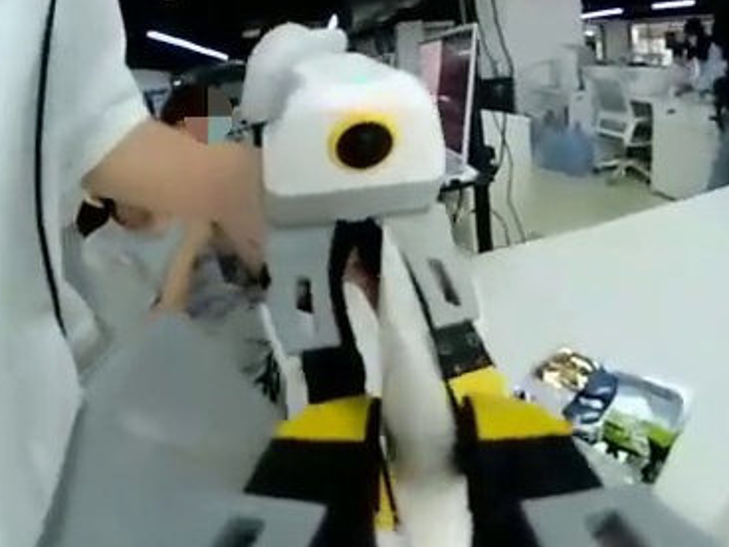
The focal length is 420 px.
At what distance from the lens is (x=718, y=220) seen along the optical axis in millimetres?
580

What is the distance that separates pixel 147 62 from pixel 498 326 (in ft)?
19.40

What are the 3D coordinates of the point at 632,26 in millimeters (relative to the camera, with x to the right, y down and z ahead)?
(3122, -2861, 3503)

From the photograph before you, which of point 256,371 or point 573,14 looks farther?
point 573,14

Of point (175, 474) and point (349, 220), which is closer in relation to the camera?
point (349, 220)

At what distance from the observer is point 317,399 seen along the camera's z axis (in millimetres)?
140

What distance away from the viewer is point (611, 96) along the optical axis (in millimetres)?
2729

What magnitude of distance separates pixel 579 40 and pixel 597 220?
2816 millimetres

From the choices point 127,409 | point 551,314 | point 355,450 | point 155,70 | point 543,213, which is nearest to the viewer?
point 355,450

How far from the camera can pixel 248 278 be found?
1057 millimetres

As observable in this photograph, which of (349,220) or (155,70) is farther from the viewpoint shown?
(155,70)

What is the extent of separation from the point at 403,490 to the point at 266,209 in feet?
0.40

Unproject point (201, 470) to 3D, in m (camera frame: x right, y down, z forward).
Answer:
(-0.134, 0.160, 0.290)

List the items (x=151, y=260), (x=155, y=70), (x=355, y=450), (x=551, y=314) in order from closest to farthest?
(x=355, y=450) → (x=551, y=314) → (x=151, y=260) → (x=155, y=70)

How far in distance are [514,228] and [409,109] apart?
7.108 feet

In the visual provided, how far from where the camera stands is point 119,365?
276mm

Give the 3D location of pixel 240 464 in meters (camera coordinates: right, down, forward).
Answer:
(-0.114, 0.173, 0.334)

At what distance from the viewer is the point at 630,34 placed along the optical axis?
356.8 cm

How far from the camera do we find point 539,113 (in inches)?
149.65

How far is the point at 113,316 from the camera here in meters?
0.71

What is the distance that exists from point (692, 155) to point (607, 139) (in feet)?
3.12

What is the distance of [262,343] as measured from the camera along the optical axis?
0.88 m

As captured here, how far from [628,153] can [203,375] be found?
3.46m
